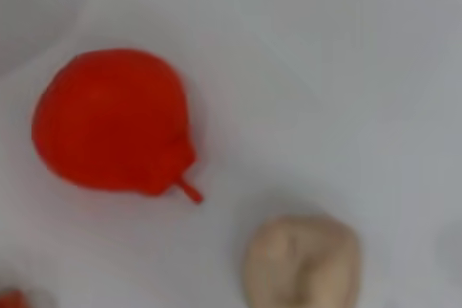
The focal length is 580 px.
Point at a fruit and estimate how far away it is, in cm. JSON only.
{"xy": [113, 120], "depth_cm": 32.4}
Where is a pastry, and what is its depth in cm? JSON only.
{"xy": [301, 263], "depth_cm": 31.4}
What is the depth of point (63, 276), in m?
0.341
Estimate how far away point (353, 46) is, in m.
0.408
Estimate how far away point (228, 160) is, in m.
0.372
